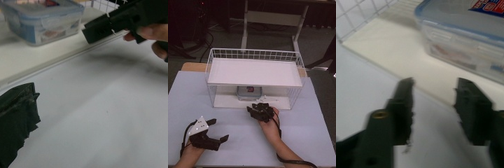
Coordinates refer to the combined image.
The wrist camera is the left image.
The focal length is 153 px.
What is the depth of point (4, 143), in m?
0.062
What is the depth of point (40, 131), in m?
0.162
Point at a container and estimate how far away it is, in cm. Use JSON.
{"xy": [40, 17], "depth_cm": 22.2}
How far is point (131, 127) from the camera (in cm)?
18.4
